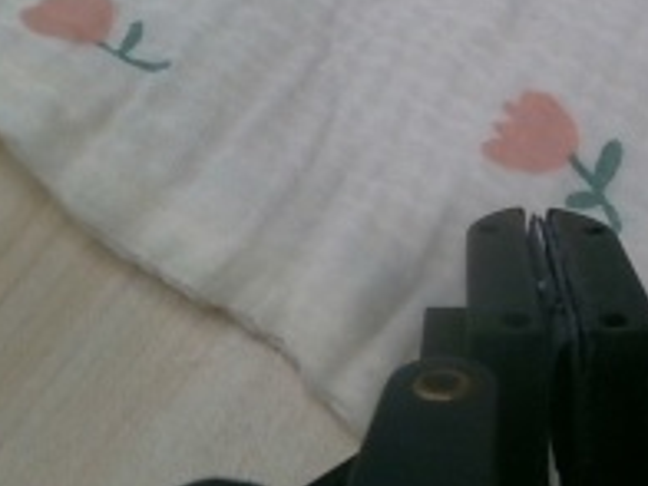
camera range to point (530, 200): 4.7 in.
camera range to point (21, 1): 5.5 in.
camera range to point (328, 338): 4.4 in.
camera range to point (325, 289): 4.5 in.
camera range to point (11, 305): 4.6 in.
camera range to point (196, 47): 5.3 in.
